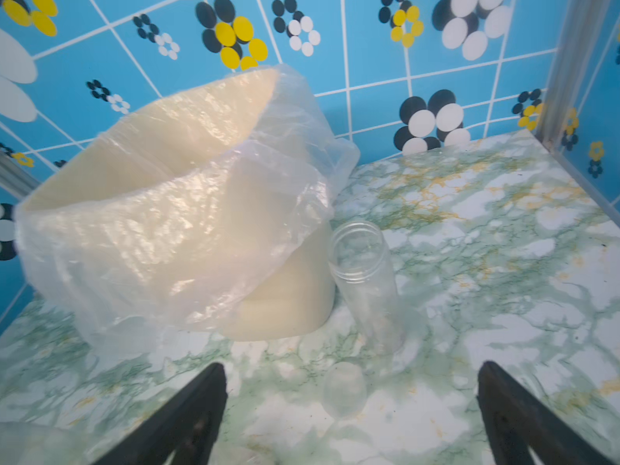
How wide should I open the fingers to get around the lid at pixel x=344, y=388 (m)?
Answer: Measured across, the lid at pixel x=344, y=388 comes to 0.053 meters.
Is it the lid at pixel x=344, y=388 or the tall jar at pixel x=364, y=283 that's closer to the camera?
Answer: Between the lid at pixel x=344, y=388 and the tall jar at pixel x=364, y=283, the lens is nearest to the tall jar.
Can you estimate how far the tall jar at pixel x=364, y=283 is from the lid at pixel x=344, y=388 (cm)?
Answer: The Euclidean distance from the lid at pixel x=344, y=388 to the tall jar at pixel x=364, y=283 measures 16.4 centimeters.
